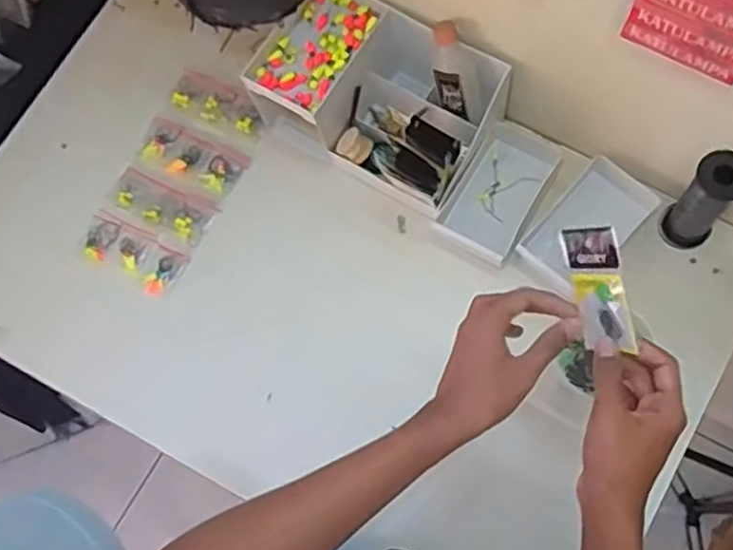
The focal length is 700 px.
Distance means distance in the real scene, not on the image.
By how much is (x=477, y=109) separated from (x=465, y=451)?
346 millimetres

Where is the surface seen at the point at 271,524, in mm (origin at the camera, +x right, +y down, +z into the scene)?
(-60, 161, 445)

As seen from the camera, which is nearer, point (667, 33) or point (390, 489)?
point (390, 489)

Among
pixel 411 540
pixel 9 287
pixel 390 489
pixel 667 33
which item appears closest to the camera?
pixel 390 489

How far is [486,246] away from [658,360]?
270 mm

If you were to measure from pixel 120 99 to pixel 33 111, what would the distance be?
0.341 feet

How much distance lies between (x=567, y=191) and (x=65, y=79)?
1.935 feet

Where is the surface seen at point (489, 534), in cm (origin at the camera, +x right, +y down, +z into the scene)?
(12.2, 25.6, 66.1)

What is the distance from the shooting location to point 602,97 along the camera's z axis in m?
0.69

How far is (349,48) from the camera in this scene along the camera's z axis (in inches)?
29.52

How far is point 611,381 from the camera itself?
48.4 centimetres

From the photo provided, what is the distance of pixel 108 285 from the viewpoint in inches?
30.97

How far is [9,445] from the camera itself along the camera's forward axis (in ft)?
4.66

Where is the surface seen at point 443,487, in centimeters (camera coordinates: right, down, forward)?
(7.8, 21.2, 67.6)

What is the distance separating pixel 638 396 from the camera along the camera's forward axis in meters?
0.50

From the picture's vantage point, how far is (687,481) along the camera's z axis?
4.135 ft

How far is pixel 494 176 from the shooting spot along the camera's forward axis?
768 millimetres

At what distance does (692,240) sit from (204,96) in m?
0.56

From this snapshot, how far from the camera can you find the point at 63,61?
88.4cm

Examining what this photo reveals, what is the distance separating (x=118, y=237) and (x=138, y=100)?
0.16 meters

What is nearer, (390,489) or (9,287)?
(390,489)

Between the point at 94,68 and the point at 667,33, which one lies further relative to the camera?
the point at 94,68

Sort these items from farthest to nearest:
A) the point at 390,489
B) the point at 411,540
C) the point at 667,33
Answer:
1. the point at 411,540
2. the point at 667,33
3. the point at 390,489
